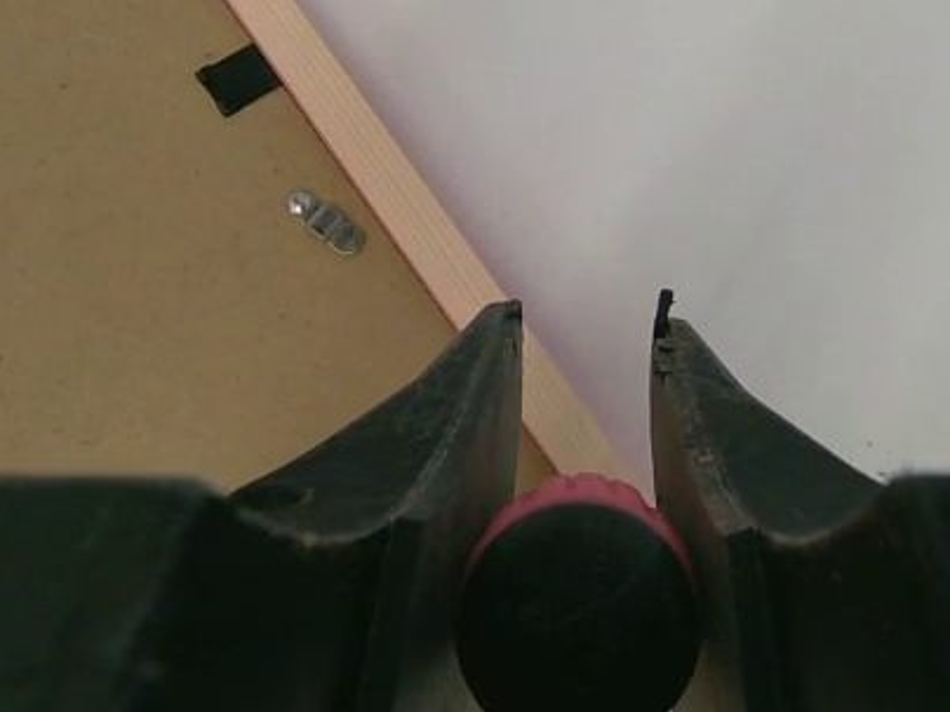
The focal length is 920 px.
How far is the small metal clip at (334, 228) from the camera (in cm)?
23.3
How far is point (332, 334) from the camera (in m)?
0.228
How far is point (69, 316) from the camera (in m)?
0.220
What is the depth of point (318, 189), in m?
0.237
